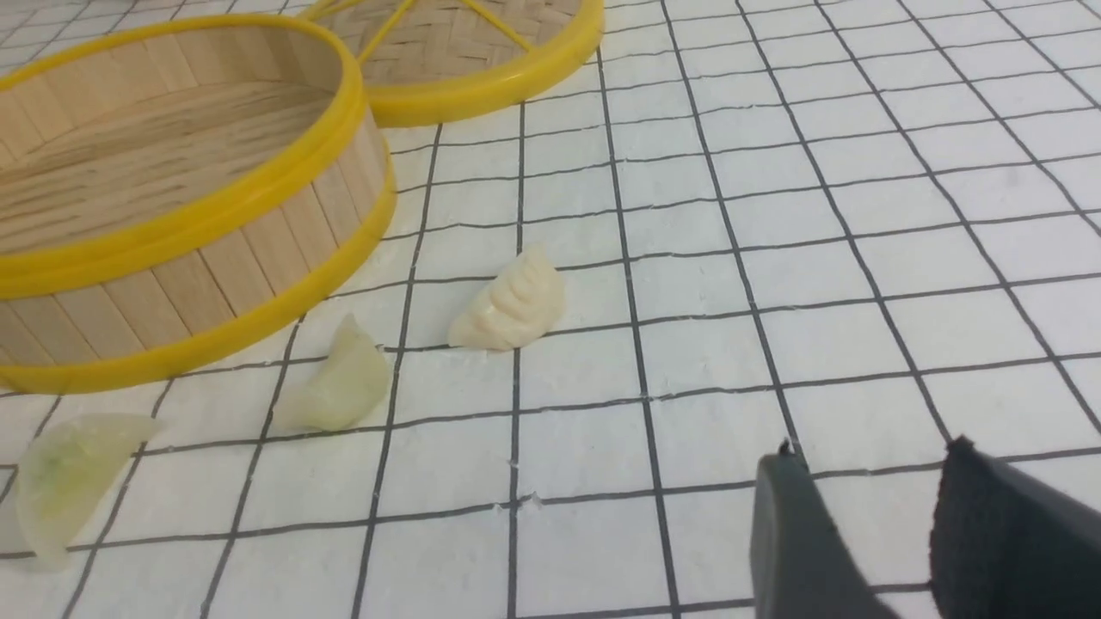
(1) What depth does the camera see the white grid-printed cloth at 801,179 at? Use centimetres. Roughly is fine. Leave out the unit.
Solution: 36
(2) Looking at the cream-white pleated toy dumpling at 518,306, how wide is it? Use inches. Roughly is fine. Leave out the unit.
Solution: 1
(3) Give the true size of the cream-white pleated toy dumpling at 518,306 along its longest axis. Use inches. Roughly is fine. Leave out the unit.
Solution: 2
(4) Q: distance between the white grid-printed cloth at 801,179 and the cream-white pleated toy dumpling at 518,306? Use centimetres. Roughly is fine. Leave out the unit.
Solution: 15
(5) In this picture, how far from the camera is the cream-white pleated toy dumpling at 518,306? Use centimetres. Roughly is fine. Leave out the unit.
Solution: 30
